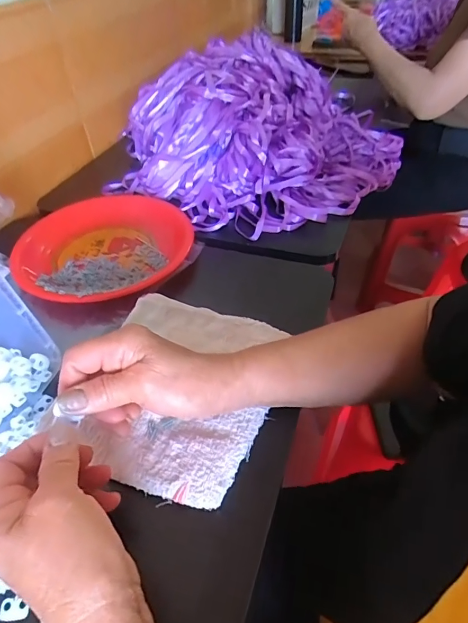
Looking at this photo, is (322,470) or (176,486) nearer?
(176,486)

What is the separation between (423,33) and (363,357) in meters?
1.55

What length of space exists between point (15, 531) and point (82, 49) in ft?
2.72

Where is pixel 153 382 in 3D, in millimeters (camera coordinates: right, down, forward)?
(-55, 48, 280)

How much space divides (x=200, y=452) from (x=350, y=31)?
3.546ft

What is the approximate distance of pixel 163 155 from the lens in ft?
2.07

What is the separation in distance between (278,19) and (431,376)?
1653 mm

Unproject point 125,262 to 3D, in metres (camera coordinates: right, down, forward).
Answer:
(-0.144, -0.066, 0.548)

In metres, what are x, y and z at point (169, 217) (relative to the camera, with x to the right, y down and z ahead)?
(-0.094, -0.138, 0.605)

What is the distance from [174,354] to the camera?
0.965 feet

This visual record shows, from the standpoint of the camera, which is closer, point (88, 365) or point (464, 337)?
point (88, 365)

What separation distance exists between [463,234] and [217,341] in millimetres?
1168

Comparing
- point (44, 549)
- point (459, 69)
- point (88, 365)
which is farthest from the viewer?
point (459, 69)

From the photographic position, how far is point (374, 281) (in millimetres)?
1496

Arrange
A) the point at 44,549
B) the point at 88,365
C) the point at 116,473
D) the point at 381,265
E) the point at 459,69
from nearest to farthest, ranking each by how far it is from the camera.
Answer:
the point at 44,549, the point at 88,365, the point at 116,473, the point at 459,69, the point at 381,265

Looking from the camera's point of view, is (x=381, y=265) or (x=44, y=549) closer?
(x=44, y=549)

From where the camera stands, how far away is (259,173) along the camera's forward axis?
629 mm

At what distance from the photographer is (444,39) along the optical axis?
116.4 centimetres

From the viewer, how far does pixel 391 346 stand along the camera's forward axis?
1.184ft

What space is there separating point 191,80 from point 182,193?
0.17 metres

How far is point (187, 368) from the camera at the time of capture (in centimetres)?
29.3

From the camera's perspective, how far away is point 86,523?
0.23m

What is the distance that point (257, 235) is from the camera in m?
0.58
